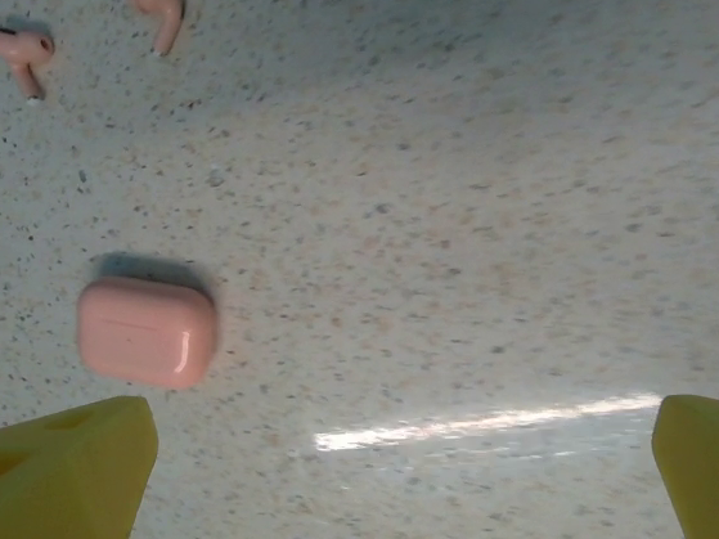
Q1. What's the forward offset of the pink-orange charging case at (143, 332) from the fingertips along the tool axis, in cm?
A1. 9.8 cm

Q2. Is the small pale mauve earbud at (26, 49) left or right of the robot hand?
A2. left

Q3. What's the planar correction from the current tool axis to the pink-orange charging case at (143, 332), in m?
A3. left: 0.106 m, then down: 0.055 m

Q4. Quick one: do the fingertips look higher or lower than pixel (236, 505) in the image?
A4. higher

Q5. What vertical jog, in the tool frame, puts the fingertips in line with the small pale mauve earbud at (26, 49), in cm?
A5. up: 5.0 cm

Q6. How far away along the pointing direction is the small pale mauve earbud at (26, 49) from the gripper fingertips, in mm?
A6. 152 mm

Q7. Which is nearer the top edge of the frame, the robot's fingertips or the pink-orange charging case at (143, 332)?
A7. the pink-orange charging case at (143, 332)

